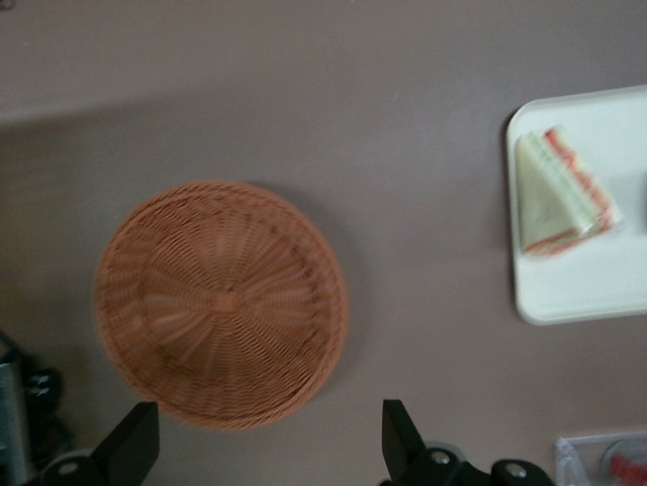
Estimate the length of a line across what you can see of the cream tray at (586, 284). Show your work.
Real size ≈ 27.3 cm
Opposite edges: (574, 95), (587, 319)
Size in the image = √((587 − 574)² + (319 − 95)²) = 224 px
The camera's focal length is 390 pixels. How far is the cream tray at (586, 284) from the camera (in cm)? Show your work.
Distance from the camera = focal length × real size ÷ size in the image = 390 × 27.3 ÷ 224 = 47.5 cm
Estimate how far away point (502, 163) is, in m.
0.470
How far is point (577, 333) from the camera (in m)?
0.496
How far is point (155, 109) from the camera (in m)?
0.469
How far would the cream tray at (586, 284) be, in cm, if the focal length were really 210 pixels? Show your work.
Distance from the camera = focal length × real size ÷ size in the image = 210 × 27.3 ÷ 224 = 25.6 cm
